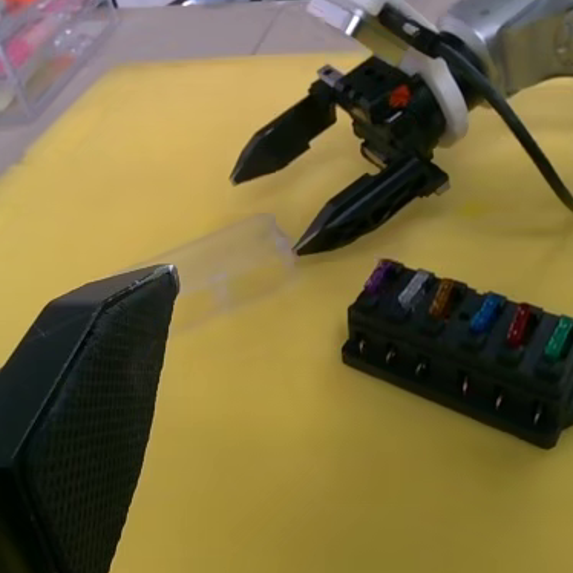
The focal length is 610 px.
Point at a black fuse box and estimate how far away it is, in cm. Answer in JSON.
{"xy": [500, 360], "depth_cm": 21.6}
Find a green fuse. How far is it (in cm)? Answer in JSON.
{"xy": [558, 343], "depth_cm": 21.3}
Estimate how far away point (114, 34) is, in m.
0.72
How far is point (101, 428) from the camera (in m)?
0.07
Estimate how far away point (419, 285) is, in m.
0.25
